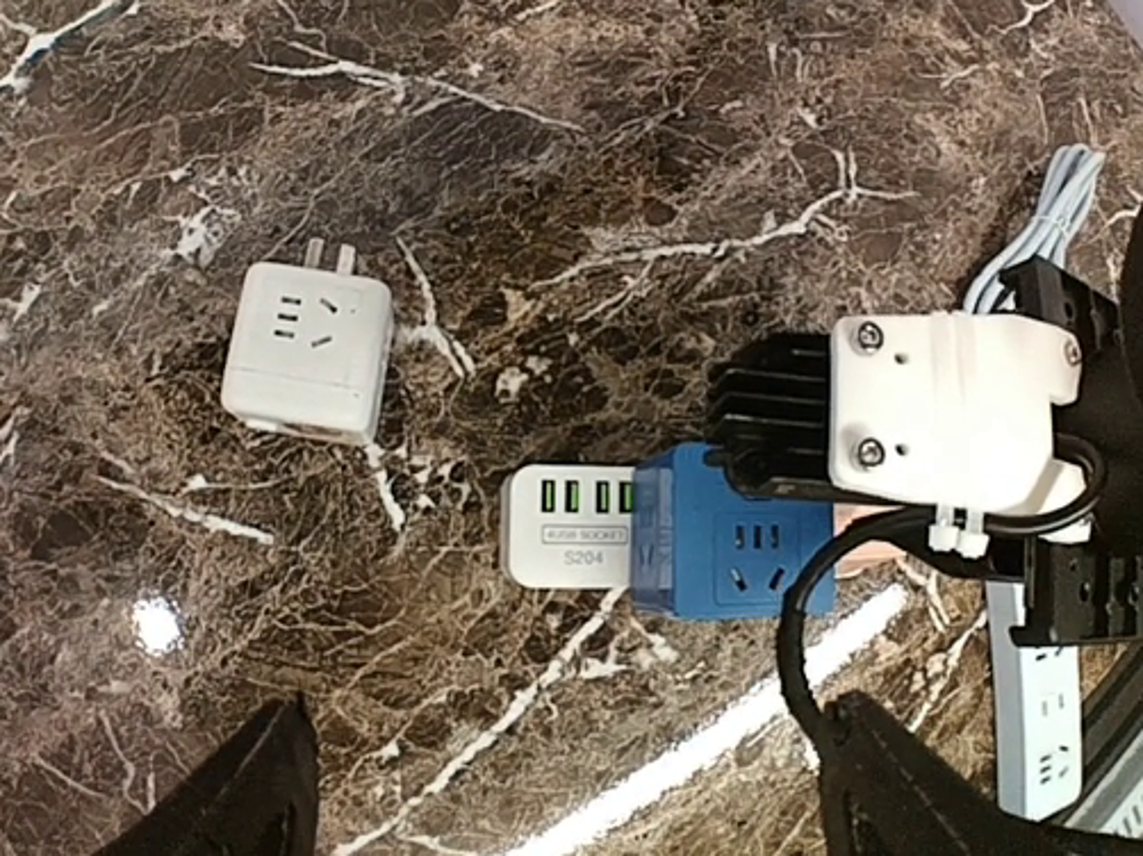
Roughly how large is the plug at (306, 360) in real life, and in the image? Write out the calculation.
True size ≈ 6.1 cm
Opposite edges: (295, 433), (322, 269)
Size in the image = √((322 - 295)² + (433 - 269)²) = 166 px
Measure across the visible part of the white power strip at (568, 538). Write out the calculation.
True size ≈ 4.9 cm
Opposite edges: (568, 465), (568, 588)
Size in the image = 588 - 465 = 123 px
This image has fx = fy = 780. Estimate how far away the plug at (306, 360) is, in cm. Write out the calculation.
Depth = focal length · true size / size in the image = 780 · 6.1 / 166 = 28.7 cm
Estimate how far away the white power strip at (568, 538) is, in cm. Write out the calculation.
Depth = focal length · true size / size in the image = 780 · 4.9 / 123 = 31.1 cm
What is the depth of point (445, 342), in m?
0.341
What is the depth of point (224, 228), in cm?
33.6
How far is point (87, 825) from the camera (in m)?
0.253
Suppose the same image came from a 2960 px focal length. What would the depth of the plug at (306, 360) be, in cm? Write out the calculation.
Depth = focal length · true size / size in the image = 2960 · 6.1 / 166 = 108.8 cm
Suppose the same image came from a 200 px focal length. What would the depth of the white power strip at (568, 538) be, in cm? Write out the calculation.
Depth = focal length · true size / size in the image = 200 · 4.9 / 123 = 8.0 cm
